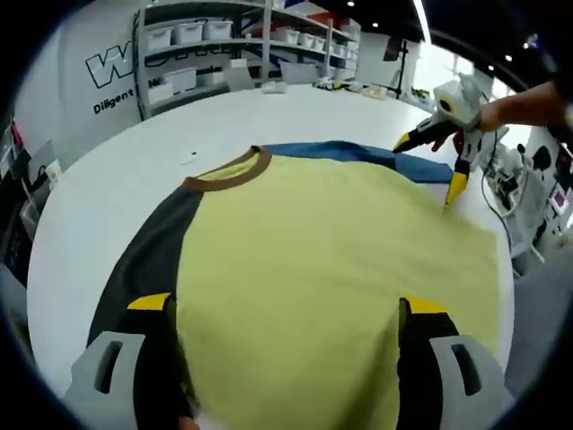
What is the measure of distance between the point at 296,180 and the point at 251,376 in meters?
0.21

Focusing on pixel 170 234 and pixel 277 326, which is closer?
pixel 277 326

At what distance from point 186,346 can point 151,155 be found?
1.210 feet

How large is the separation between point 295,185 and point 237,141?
0.600 feet

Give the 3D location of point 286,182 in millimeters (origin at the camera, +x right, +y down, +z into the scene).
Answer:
(-1, -40, 237)

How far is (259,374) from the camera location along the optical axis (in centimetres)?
9.4

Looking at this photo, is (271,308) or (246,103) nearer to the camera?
(271,308)

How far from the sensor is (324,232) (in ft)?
0.60

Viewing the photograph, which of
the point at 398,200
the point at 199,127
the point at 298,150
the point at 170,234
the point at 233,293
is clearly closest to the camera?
the point at 233,293

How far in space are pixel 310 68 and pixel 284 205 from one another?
5.673 feet

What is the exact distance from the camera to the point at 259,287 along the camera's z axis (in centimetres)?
14.0

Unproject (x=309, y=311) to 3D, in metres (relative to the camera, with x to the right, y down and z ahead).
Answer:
(0.017, 0.072, 0.128)

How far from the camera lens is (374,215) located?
0.675ft

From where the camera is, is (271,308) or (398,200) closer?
(271,308)

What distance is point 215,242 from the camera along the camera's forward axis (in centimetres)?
16.8

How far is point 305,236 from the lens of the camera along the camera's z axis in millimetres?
178

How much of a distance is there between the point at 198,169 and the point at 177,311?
0.21 m

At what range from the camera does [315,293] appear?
13.9cm

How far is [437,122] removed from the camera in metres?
0.22

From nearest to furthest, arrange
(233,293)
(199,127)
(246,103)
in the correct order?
1. (233,293)
2. (199,127)
3. (246,103)

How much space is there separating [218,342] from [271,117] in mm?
500

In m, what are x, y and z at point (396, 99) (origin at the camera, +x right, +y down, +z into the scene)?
(1.204, -1.279, 1.558)

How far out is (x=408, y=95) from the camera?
2.27m
